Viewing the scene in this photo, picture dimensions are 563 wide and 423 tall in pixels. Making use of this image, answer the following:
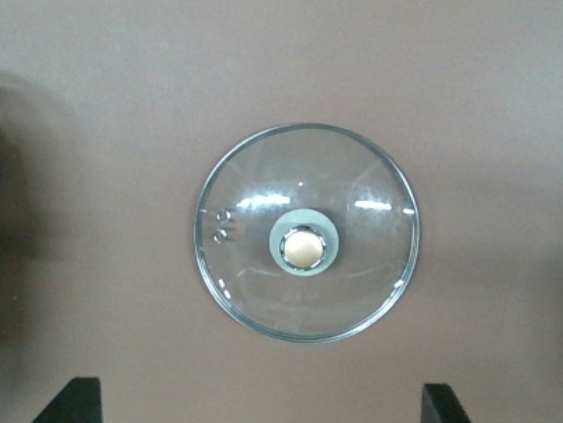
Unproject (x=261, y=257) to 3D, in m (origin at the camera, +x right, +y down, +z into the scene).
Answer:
(-0.021, 0.050, 0.596)

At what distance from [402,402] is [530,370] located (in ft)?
0.482

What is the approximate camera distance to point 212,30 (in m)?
0.560

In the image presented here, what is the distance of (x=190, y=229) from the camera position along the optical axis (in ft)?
1.952

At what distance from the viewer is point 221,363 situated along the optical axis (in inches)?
24.31

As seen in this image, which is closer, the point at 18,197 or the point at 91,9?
the point at 91,9

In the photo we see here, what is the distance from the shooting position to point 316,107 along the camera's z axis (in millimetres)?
567

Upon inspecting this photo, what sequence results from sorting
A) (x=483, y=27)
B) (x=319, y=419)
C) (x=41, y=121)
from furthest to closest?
(x=319, y=419), (x=41, y=121), (x=483, y=27)

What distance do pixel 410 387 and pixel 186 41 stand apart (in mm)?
449

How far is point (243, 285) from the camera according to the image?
0.602 metres

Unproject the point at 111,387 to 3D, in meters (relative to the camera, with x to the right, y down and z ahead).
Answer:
(-0.195, 0.201, 0.629)

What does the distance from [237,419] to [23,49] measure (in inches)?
18.39

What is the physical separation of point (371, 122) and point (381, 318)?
214 millimetres

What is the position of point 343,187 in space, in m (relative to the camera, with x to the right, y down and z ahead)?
(0.066, -0.025, 0.578)

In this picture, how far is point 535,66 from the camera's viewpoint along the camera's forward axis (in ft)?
1.797

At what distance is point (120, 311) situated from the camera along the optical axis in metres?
0.614

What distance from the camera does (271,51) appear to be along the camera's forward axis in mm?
560

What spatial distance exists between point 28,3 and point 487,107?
0.488 m

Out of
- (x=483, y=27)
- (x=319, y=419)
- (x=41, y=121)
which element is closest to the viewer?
(x=483, y=27)

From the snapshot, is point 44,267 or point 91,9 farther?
point 44,267

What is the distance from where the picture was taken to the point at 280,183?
581mm

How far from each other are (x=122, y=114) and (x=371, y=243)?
0.979 ft
